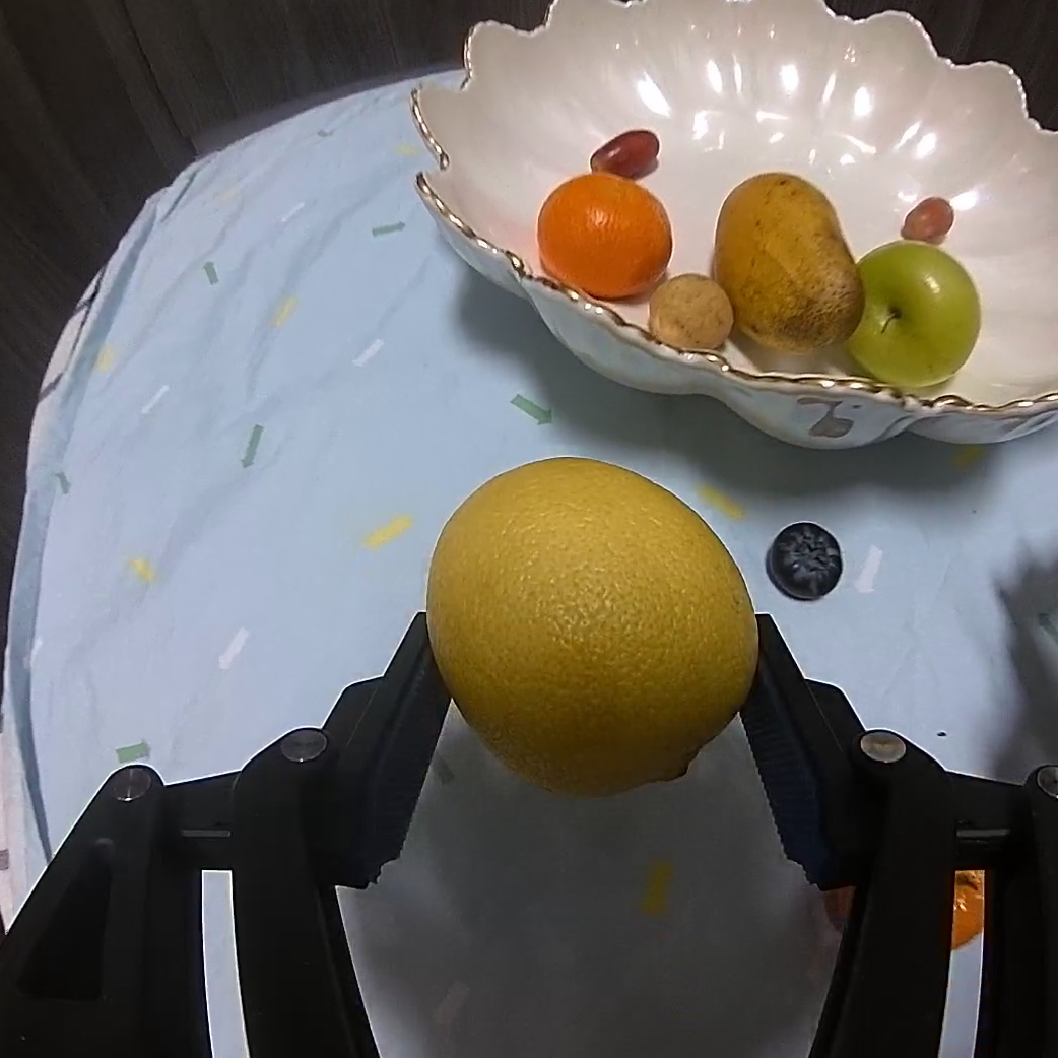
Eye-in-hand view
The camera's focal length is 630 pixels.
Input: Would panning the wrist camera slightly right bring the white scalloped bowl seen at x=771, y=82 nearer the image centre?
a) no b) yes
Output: b
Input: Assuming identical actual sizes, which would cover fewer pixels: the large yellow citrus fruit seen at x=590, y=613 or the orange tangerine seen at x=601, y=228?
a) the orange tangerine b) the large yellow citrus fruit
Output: a
